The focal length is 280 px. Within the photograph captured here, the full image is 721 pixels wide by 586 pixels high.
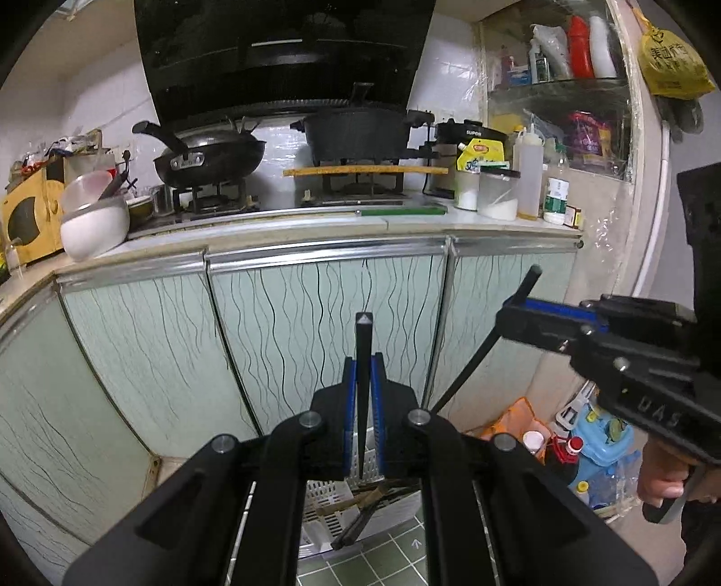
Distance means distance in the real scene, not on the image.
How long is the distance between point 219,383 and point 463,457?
0.62 metres

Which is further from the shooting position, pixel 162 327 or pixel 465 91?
pixel 465 91

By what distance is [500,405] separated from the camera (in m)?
0.80

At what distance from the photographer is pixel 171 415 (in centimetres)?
57.3

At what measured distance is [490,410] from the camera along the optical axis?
2.616ft

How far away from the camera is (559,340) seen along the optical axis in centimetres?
9.9

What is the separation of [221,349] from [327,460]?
527mm

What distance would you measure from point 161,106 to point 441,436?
110.6cm

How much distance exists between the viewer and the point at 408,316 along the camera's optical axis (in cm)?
56.1

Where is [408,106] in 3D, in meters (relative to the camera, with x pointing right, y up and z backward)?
(0.183, 0.728, -0.852)

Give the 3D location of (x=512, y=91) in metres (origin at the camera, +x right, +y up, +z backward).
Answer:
(0.566, 0.772, -0.695)

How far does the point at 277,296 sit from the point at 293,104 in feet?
2.33

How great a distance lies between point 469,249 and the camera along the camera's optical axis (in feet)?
1.65

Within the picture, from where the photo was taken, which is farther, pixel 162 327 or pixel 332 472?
pixel 162 327

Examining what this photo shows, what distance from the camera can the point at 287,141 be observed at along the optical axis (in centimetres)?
85.0

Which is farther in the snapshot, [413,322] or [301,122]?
[301,122]

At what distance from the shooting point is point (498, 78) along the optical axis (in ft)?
2.43

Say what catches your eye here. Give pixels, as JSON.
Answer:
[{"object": "white slotted basket", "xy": [334, 497]}, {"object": "green tile floor", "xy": [397, 555]}]
